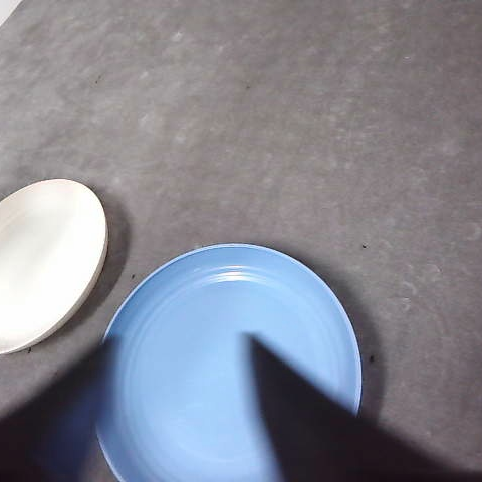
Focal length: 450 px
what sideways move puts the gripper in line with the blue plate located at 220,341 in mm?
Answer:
right 33 millimetres
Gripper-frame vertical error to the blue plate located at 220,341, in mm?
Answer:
down 129 millimetres
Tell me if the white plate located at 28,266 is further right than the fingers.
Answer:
nope
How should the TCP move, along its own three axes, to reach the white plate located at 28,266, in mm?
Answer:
left 159 millimetres; down 130 millimetres; forward 337 millimetres
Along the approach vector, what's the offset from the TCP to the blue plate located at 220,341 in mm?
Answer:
roughly 195 millimetres
